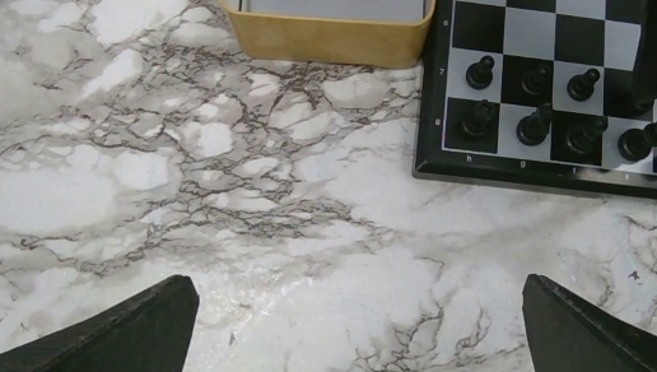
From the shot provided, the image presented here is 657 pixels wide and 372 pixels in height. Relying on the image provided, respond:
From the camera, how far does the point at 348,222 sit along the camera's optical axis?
0.325 meters

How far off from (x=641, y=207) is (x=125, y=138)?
31.5cm

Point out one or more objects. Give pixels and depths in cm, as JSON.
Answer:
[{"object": "bench", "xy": [261, 224], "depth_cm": 32.6}]

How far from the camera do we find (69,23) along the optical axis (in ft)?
1.176

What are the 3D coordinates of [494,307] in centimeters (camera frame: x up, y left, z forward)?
(-7.1, -9.7, 31.1)

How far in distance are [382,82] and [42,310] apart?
0.236 meters

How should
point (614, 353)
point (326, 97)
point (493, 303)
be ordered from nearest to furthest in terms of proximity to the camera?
point (614, 353), point (493, 303), point (326, 97)

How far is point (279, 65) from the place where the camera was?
1.144 ft

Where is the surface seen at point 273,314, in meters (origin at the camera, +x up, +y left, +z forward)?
(-0.073, 0.031, 0.315)

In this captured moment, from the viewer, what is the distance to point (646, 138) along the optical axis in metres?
0.307

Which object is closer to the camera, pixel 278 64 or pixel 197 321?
pixel 197 321

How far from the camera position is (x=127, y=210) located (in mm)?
331

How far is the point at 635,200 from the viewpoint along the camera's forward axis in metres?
0.323

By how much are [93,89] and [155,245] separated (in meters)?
0.103

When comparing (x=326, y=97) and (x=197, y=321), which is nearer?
(x=197, y=321)

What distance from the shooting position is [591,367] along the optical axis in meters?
0.096

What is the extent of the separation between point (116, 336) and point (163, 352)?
0.024 m

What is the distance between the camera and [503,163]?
0.313 m
